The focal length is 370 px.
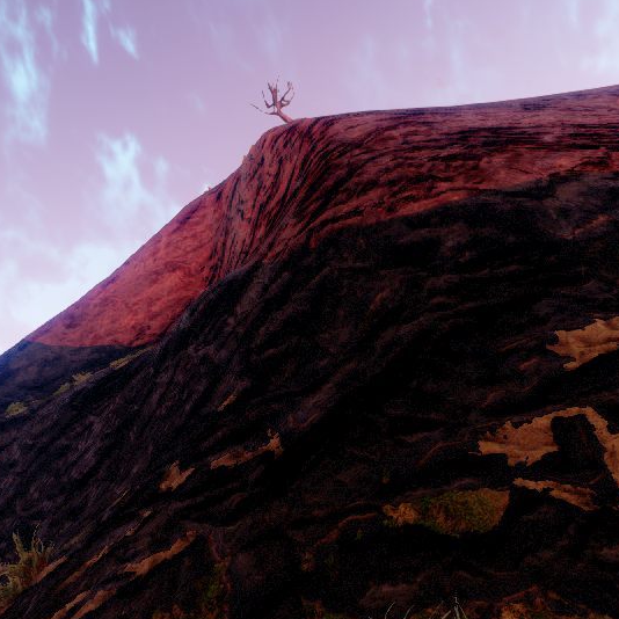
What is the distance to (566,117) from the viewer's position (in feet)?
25.6

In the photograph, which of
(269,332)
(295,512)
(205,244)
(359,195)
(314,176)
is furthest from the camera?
(205,244)

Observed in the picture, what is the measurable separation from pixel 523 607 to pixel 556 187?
4.40m

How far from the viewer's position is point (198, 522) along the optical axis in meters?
2.43

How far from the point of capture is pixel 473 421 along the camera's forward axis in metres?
2.07

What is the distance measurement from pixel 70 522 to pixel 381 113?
1042cm

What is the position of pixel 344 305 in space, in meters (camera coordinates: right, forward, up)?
(0.38, 4.11, 0.04)

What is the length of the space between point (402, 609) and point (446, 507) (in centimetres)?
47

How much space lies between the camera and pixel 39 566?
3.67 metres

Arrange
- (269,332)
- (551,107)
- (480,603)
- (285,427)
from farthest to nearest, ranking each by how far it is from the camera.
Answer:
(551,107) > (269,332) > (285,427) > (480,603)

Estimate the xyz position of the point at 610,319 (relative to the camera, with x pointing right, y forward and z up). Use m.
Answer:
(1.96, 2.46, -0.07)

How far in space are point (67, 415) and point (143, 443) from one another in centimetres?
495

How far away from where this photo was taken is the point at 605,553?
1.23m

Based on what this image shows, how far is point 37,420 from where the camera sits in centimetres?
979

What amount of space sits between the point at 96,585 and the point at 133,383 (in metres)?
5.86

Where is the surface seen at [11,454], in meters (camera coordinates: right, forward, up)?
(-7.61, 9.07, -3.71)

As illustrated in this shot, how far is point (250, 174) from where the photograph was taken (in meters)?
11.9

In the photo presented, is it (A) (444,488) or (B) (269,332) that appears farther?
(B) (269,332)

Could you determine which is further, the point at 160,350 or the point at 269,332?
the point at 160,350

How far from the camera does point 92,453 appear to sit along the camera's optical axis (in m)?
6.68

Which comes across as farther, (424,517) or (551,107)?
(551,107)

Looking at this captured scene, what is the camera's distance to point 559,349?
2.35m

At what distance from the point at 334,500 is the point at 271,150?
10978mm
